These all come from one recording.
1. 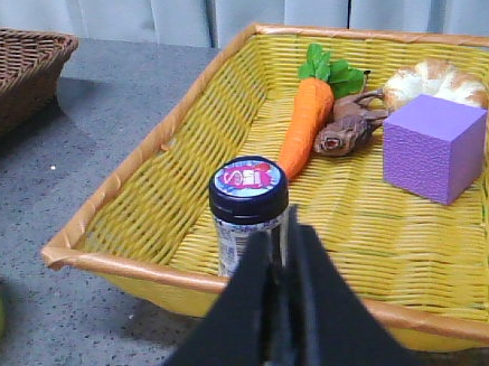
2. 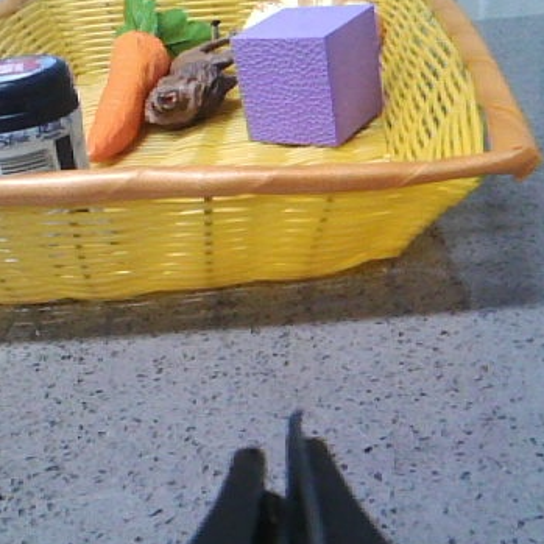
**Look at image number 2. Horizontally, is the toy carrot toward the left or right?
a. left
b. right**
a

